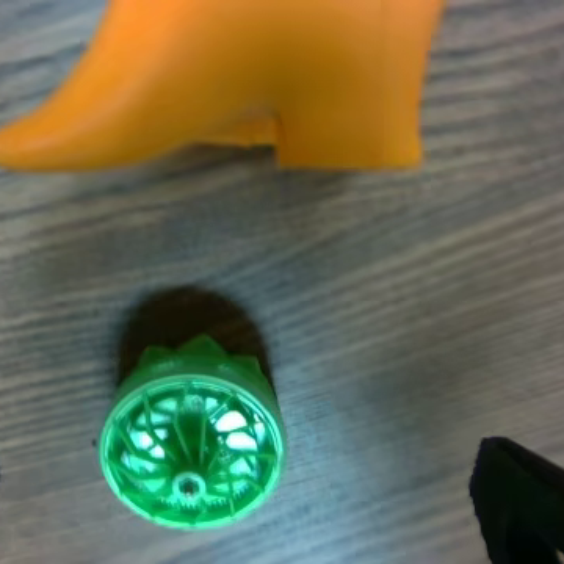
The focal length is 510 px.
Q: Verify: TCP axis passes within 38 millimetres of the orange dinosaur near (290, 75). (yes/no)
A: No.
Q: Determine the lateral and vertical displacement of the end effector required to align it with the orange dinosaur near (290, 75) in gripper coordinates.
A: 10 millimetres to the right, 67 millimetres up.
